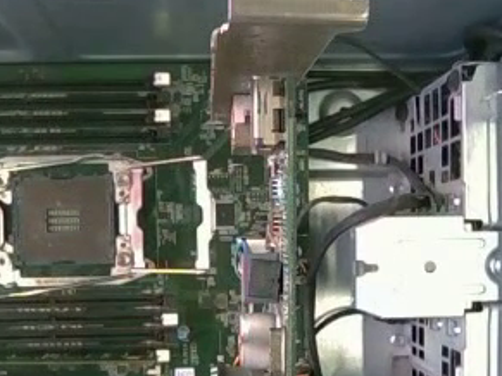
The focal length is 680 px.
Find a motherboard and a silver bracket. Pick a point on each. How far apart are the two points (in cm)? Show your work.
Motherboard: at (30, 278), depth ≈ 39.4 cm
Silver bracket: at (421, 264), depth ≈ 32.2 cm
Difference across the image ≈ 20.6 cm
Depth difference = 39.4 - 32.2 = 7.2 cm
Straight-line distance = √(difference across the image² + depth difference²) = √(20.6² + 7.2²) = 21.8 cm
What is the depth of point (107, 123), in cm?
39.1
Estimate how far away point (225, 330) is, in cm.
40.1
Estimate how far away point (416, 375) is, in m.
0.40
